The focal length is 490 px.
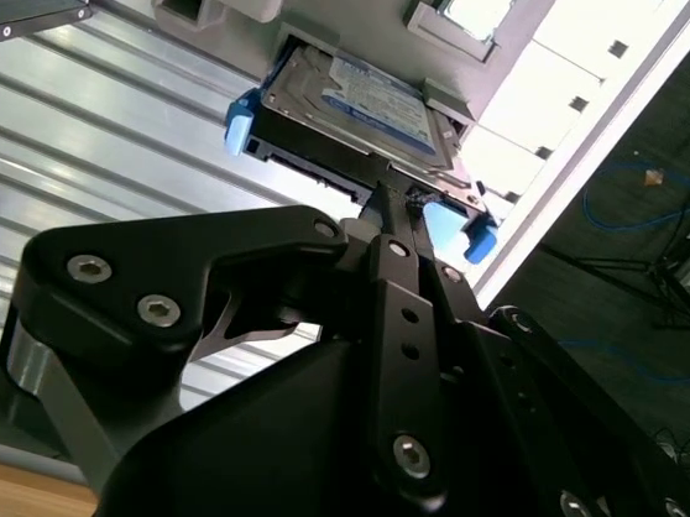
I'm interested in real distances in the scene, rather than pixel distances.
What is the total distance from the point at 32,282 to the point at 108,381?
18 mm

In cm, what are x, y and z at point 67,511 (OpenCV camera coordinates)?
(-48.6, 44.3, 87.5)

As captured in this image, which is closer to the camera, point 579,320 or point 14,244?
point 14,244

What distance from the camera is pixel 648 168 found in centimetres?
116.6

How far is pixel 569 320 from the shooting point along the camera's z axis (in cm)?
141.1

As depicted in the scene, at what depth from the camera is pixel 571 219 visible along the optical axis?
49.20 inches

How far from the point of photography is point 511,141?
1.121 feet

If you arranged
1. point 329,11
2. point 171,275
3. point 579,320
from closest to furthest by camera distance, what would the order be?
point 171,275 < point 329,11 < point 579,320

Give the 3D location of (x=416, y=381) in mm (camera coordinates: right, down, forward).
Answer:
(11, 20, 78)

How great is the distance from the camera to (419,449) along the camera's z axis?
0.07 meters

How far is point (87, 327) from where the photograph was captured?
69 mm

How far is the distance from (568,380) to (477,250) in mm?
101

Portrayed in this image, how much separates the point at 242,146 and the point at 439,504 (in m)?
0.15

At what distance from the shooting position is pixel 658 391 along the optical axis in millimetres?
1551

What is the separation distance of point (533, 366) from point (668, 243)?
1422 mm

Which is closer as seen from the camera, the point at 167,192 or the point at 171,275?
the point at 171,275

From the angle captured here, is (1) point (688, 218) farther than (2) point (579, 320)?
No

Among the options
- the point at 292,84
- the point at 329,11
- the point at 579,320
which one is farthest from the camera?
the point at 579,320

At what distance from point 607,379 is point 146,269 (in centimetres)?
172.9

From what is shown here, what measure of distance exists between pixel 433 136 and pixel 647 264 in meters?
1.23

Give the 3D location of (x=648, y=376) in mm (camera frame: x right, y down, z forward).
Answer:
(959, 373, 1517)

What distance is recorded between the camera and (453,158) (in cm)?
23.1

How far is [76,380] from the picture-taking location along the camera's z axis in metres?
0.07
